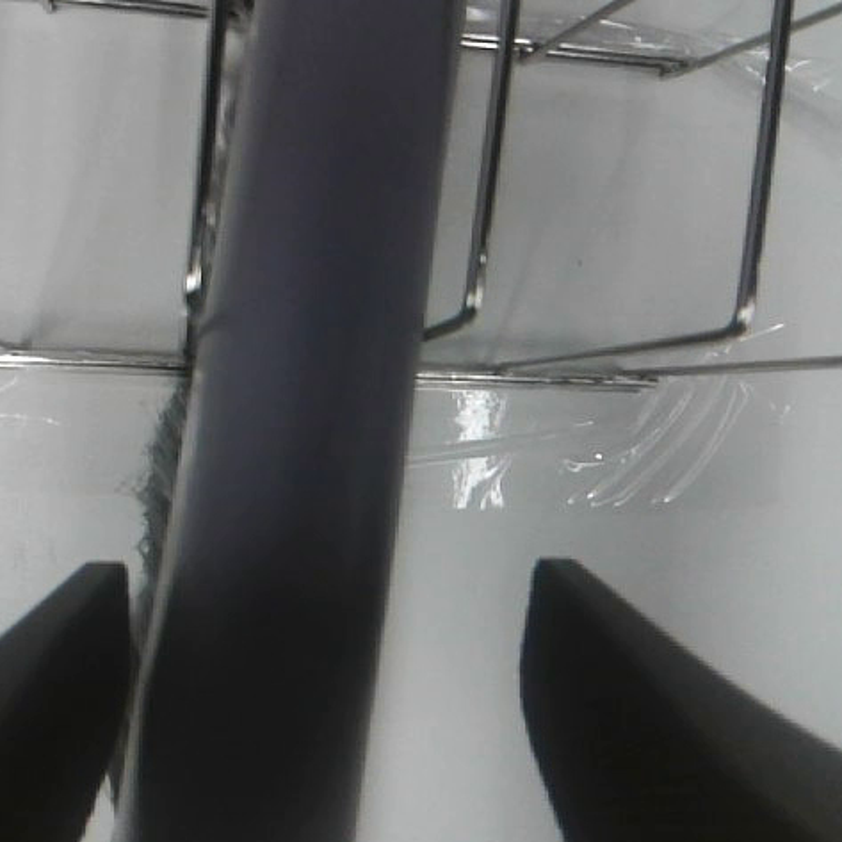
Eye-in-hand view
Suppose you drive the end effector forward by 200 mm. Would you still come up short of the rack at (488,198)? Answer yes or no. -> No.
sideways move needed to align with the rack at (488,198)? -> 39 mm to the right.
